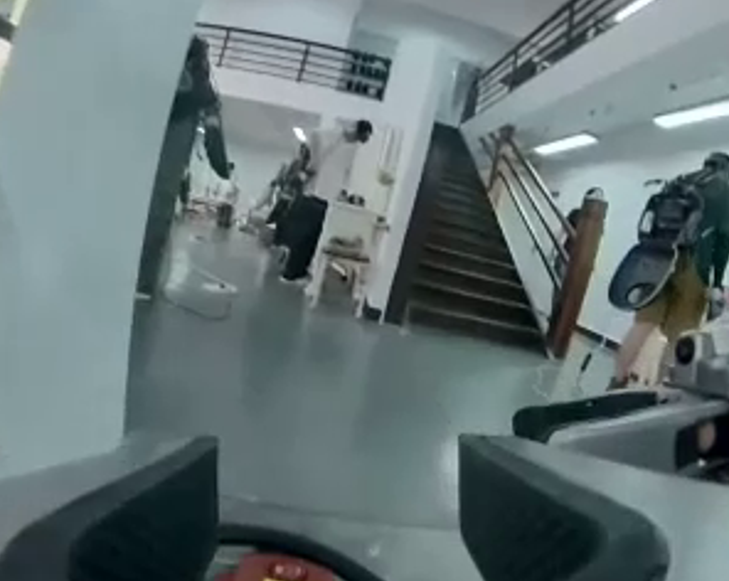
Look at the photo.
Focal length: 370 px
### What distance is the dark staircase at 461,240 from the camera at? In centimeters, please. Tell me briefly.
From where the picture was taken, the dark staircase at 461,240 is about 360.8 cm away.

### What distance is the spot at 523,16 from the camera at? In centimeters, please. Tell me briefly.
From where the picture was taken, the spot at 523,16 is about 542.5 cm away.

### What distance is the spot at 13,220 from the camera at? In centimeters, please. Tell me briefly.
From where the picture was taken, the spot at 13,220 is about 42.7 cm away.

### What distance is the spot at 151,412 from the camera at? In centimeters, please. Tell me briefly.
From where the picture was taken, the spot at 151,412 is about 93.4 cm away.

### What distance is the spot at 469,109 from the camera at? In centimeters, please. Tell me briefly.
From where the picture was taken, the spot at 469,109 is about 605.0 cm away.

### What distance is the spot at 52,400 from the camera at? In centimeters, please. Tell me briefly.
From where the picture was taken, the spot at 52,400 is about 49.9 cm away.

